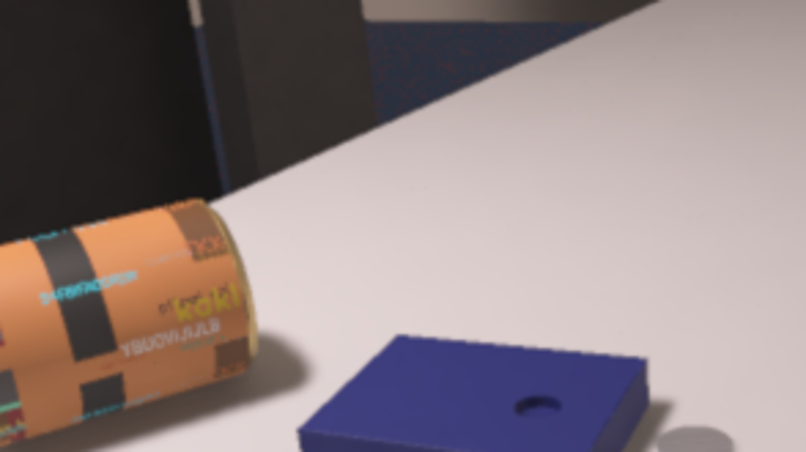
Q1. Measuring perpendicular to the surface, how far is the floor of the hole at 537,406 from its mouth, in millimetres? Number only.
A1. 5

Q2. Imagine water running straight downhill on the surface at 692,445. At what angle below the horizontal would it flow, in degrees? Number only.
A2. 0

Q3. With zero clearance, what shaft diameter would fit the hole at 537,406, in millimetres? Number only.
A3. 17

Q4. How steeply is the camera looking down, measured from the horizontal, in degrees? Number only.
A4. 19

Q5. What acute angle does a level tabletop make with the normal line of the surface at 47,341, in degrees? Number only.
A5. 17

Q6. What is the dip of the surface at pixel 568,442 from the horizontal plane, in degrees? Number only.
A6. 0

